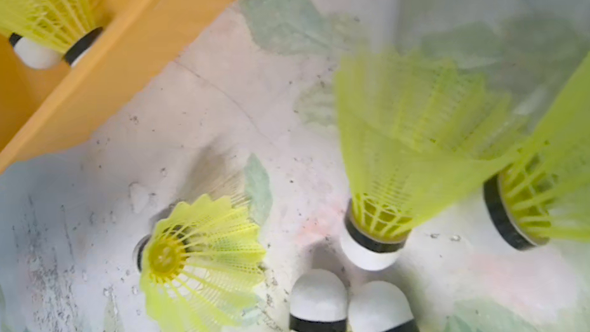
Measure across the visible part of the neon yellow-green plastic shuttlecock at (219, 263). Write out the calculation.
Physical size ≈ 6.8 cm
Edge pixels: (140, 283), (264, 253)
Size in pixels = √((264 − 140)² + (283 − 253)²) = 128 px
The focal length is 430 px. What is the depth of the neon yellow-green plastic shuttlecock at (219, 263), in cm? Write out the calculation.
Depth = focal length × physical size / size in pixels = 430 × 6.8 / 128 = 22.8 cm
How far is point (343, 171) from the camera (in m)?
0.20
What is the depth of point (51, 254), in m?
0.35
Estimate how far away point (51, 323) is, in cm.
36.4
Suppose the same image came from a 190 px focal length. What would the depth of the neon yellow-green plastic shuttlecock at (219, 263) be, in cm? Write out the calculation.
Depth = focal length × physical size / size in pixels = 190 × 6.8 / 128 = 10.1 cm
